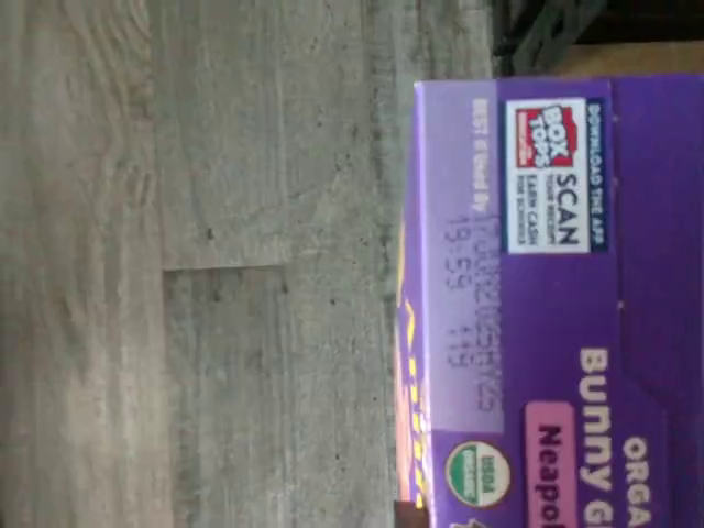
<question>Find the distance between the spot at pixel (616, 58) and the camera.</question>
<answer>Approx. 37.2 cm</answer>
<question>From this vantage point, how far off is the spot at pixel (217, 114)?</question>
<answer>Approx. 44.3 cm</answer>
<question>the depth at the spot at pixel (546, 61)?</question>
<answer>Approx. 34.3 cm</answer>
<question>how far away is the spot at pixel (493, 57) from the camera in this shot</question>
<answer>Approx. 44.7 cm</answer>
<question>Along the viewing direction, how far away is the spot at pixel (224, 375)?</question>
<answer>Approx. 43.6 cm</answer>
<question>Find the distance between the spot at pixel (318, 37) and the camera.</question>
<answer>Approx. 44.6 cm</answer>
<question>how far is it the spot at pixel (217, 114) to the spot at pixel (546, 61)</question>
<answer>Approx. 21.5 cm</answer>
<question>i need the depth for the spot at pixel (336, 453)</question>
<answer>Approx. 43.5 cm</answer>
